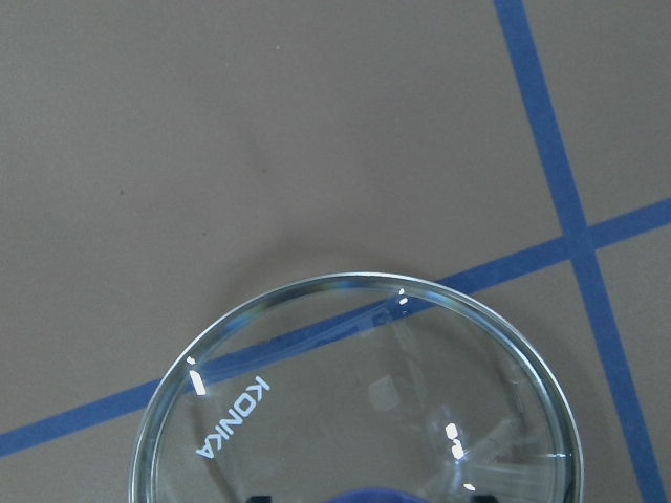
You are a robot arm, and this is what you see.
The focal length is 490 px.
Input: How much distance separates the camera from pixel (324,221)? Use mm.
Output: ~197 mm
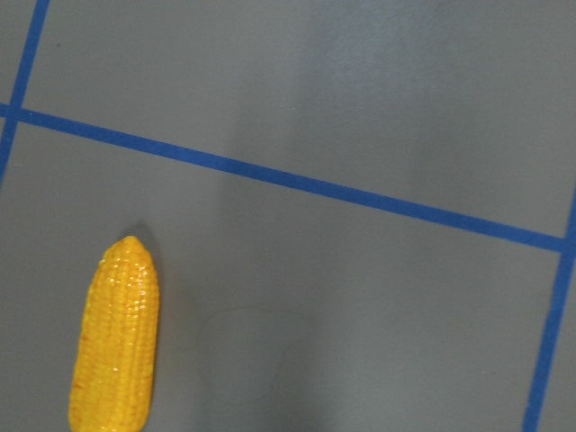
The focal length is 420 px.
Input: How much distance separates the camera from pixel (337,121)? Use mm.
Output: ~268 mm
